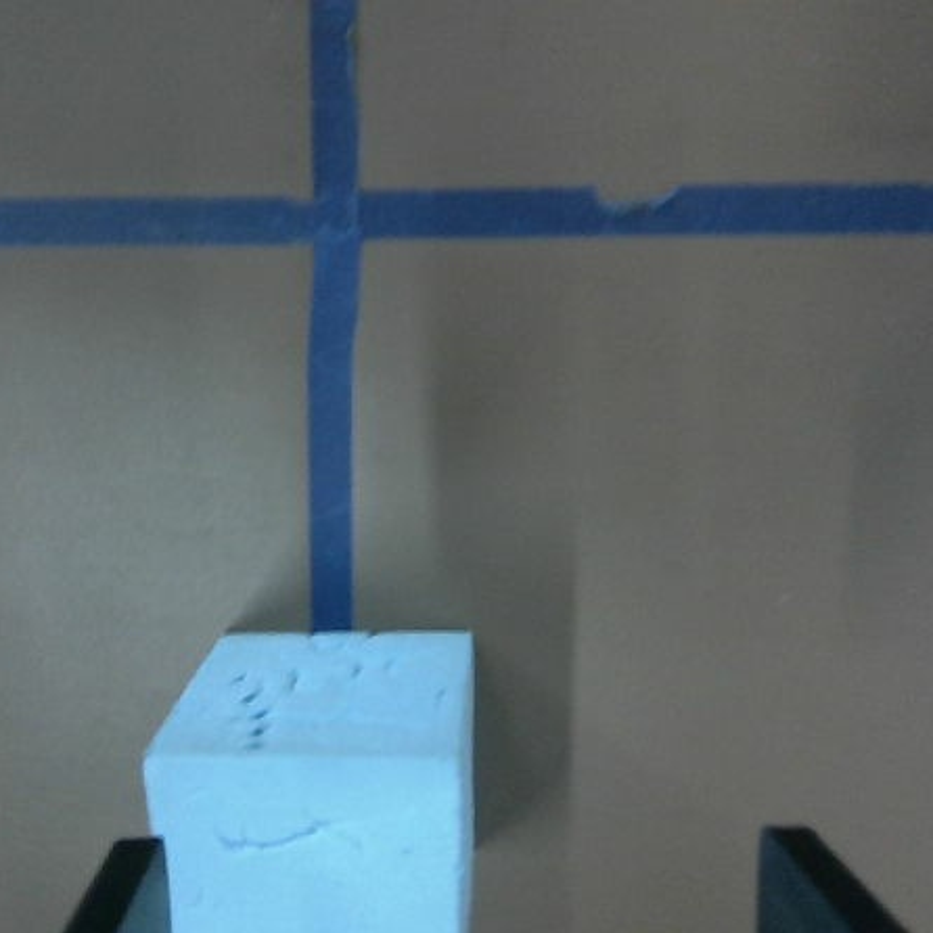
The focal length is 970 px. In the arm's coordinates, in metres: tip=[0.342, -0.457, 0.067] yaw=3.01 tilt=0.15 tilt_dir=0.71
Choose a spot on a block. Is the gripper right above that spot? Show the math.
Block: at (308, 779)
Spot straight below the gripper: (460, 826)
Gap right in the picture ~ -0.026 m
Gap up in the picture ~ 0.009 m
Picture right, in the arm's axes = (cos(yaw), sin(yaw)) = (cos(3.01), sin(3.01)) = (-0.991, 0.131)
Picture up, in the arm's axes = (-sin(yaw), cos(yaw)) = (-0.131, -0.991)
Move = gap right * picture right + gap up * picture up = -0.026 * (-0.991, 0.131) + 0.009 * (-0.131, -0.991) = (0.025, -0.012) m
New position = tip + move = (0.342, -0.457) + (0.025, -0.012) = (0.367, -0.469) m
Distance to move = sqrt(0.025**2 + (-0.012)**2) = 0.028 m
Lined up (within 0.02 m)? 0.028 >= 0.02, so no
